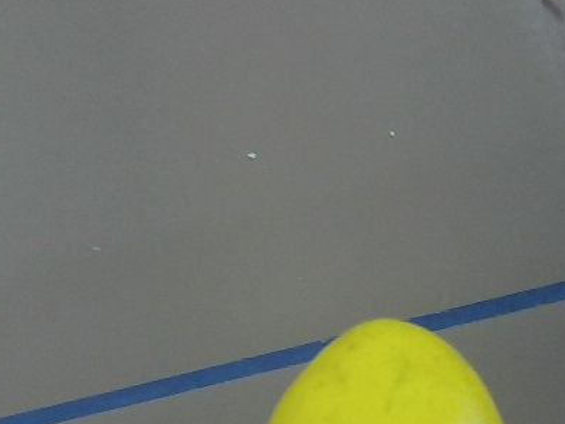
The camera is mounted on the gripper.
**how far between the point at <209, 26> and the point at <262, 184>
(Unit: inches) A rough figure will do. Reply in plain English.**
Best guess: 3 inches.

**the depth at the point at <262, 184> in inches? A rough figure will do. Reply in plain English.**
Close to 13 inches.

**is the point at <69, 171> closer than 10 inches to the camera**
No.

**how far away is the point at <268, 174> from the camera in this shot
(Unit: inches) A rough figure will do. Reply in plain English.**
13 inches, roughly.

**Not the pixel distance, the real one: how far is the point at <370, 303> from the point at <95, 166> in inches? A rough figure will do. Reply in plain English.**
Estimated: 6 inches.

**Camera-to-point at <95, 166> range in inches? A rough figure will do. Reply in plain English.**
13 inches, roughly.

